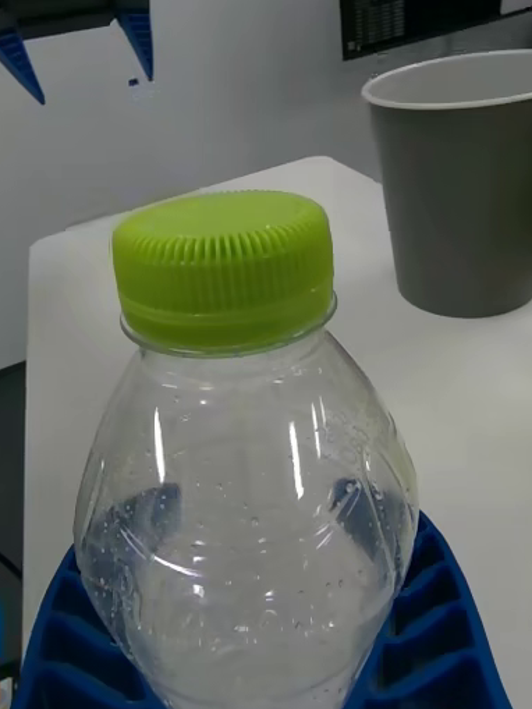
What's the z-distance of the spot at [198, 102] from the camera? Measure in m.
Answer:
1.76 m
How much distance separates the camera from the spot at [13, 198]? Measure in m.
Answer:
1.69 m
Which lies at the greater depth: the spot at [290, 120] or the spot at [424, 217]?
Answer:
the spot at [290, 120]
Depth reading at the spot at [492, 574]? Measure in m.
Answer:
0.37 m
